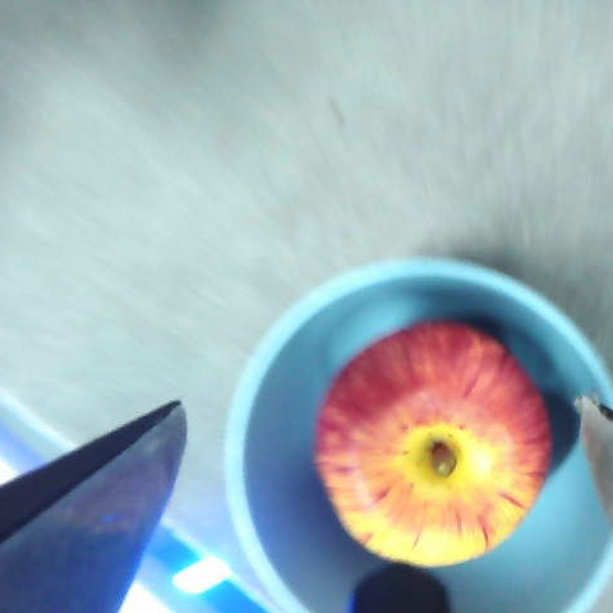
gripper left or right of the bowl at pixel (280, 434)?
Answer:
right
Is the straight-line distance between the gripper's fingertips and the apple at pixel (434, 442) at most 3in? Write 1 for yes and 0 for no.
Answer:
1
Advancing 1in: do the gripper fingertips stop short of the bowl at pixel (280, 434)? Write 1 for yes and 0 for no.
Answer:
1
